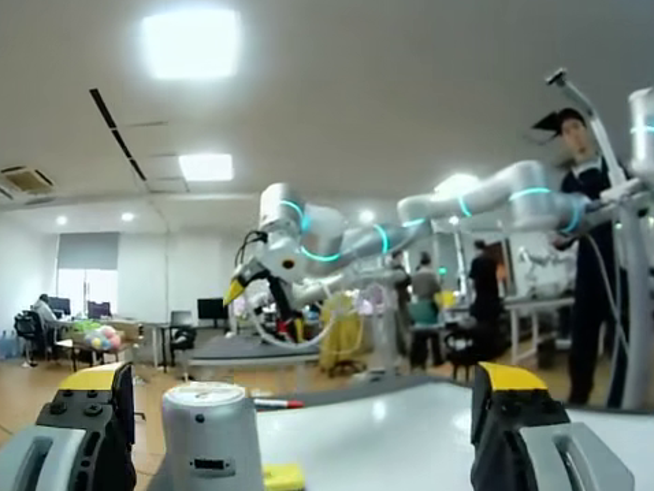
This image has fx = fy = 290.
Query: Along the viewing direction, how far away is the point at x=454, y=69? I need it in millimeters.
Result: 1884 mm.
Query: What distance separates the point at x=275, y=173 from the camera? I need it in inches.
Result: It's roughly 138.0 in from the lens.
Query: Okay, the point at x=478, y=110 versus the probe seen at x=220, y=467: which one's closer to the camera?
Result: The probe seen at x=220, y=467, by the look of it.
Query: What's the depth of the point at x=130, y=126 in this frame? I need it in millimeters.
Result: Roughly 2059 mm from the viewpoint.
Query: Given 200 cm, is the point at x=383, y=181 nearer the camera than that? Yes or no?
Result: No.
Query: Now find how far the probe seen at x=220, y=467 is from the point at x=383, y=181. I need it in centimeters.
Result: roughly 415.0 cm
